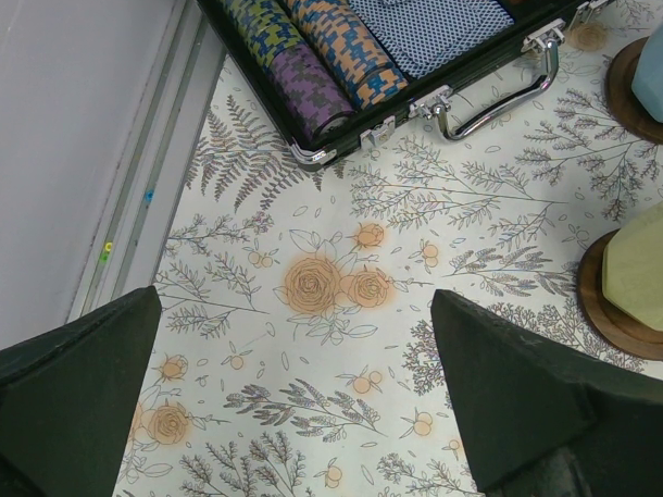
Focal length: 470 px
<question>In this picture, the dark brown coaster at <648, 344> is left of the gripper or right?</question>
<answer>right</answer>
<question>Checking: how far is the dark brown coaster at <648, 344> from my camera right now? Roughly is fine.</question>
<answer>30 centimeters</answer>
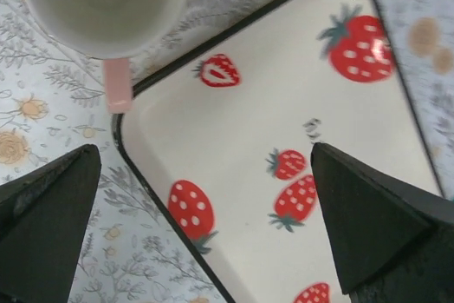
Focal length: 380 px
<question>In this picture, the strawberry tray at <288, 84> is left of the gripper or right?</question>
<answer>right</answer>
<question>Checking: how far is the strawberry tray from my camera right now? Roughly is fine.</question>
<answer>35 centimeters</answer>
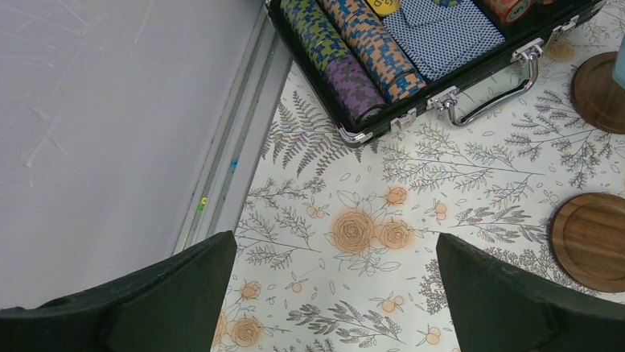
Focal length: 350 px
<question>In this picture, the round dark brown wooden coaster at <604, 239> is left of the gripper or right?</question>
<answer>right</answer>
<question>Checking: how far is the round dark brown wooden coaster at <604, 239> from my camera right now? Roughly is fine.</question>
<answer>31 centimeters</answer>
